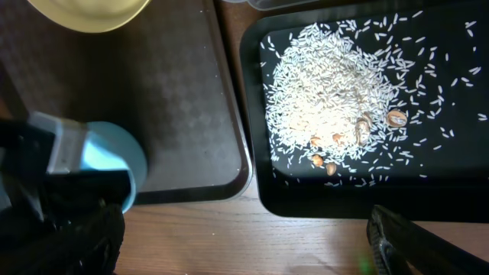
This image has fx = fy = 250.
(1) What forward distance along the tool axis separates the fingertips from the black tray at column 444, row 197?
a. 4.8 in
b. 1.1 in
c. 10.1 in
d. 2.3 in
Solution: a.
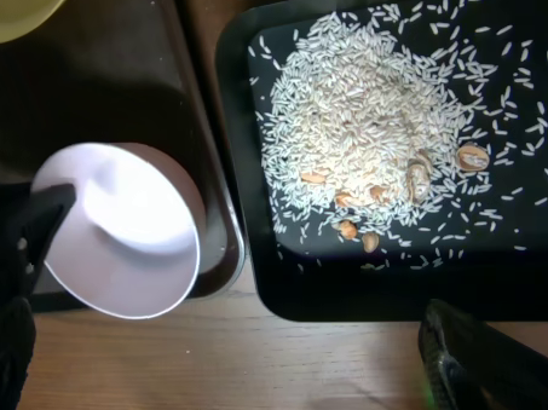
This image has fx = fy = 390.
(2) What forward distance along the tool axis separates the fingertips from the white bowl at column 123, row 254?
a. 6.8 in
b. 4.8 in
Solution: a.
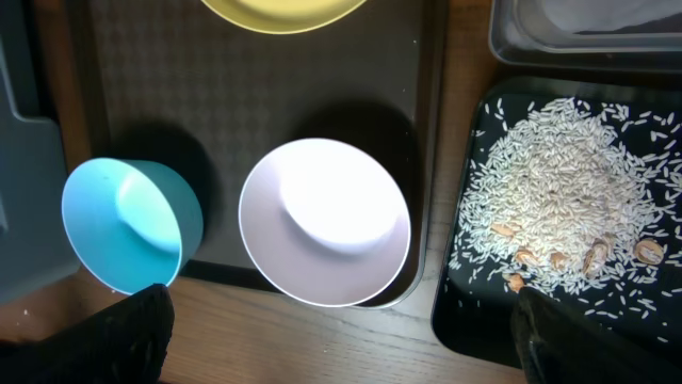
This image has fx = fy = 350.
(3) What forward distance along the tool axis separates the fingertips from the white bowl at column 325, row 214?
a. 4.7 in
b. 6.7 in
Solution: b.
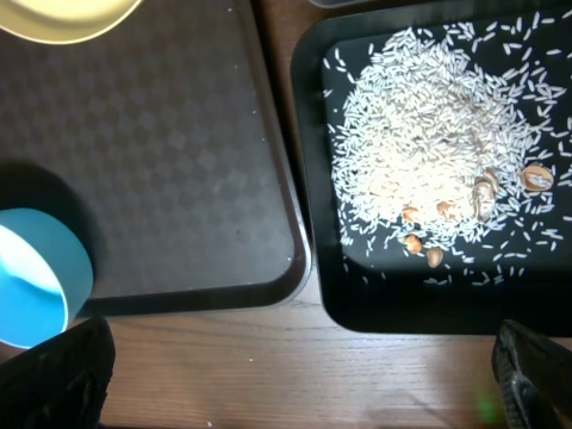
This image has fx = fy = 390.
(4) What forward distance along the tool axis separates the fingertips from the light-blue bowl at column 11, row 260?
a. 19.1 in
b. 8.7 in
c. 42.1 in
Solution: b.
